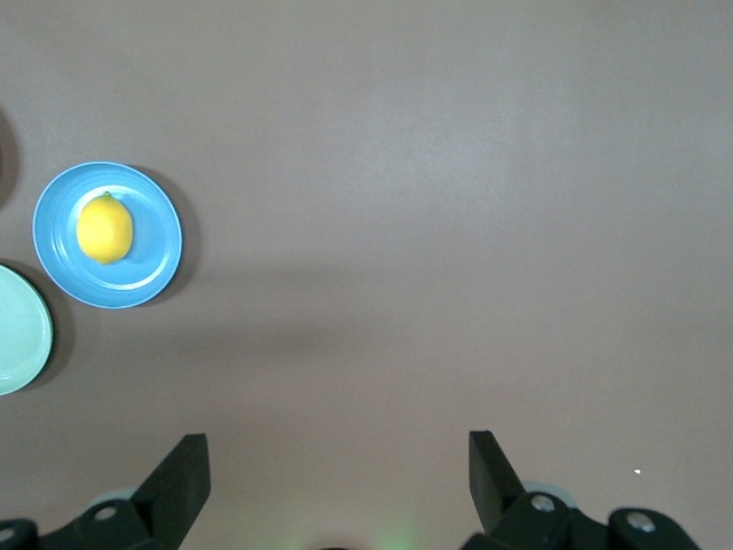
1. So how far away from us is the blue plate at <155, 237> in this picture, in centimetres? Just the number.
61.2
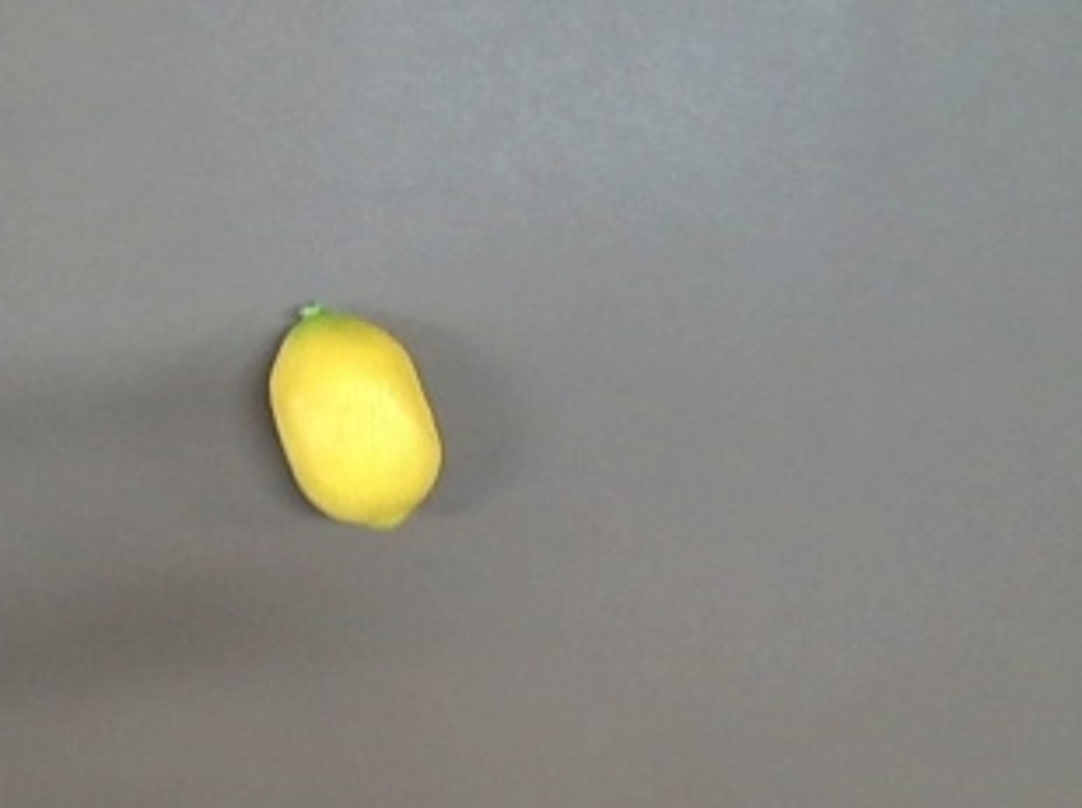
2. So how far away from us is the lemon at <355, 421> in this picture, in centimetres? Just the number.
51.8
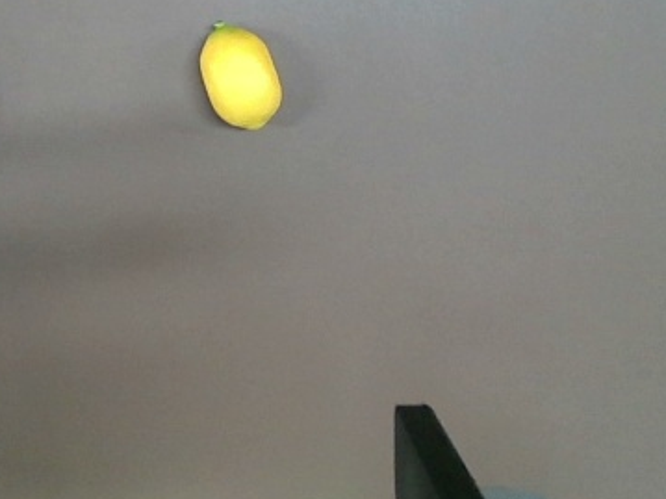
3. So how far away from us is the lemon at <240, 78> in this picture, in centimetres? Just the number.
57.6
